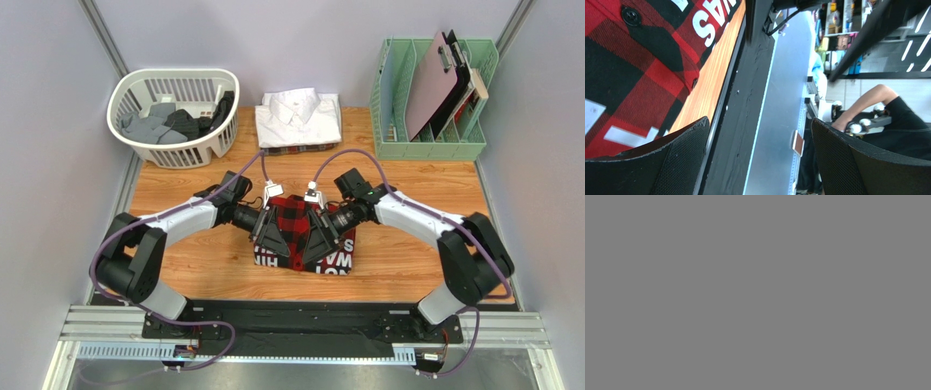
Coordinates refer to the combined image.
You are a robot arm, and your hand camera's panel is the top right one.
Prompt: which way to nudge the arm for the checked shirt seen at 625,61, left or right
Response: Left.

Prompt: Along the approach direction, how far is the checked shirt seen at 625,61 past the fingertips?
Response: Approx. 23mm.

